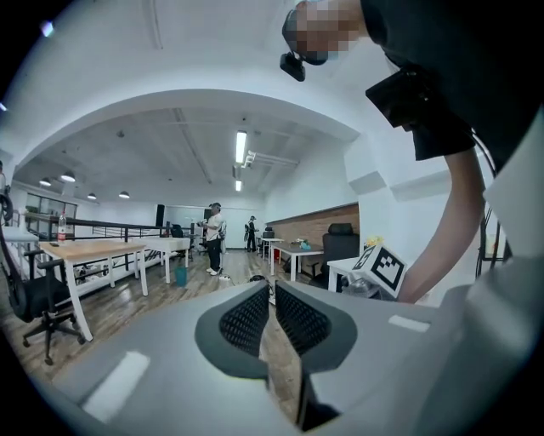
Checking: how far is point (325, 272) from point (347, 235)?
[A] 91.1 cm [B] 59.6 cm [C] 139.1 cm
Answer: B
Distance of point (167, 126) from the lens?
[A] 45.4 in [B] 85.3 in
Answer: B
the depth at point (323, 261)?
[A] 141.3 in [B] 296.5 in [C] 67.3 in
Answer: C
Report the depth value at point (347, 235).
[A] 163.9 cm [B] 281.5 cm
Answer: A
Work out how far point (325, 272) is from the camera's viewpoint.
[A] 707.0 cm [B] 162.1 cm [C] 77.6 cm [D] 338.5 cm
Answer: B
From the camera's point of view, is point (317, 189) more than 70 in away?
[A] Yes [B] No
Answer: A
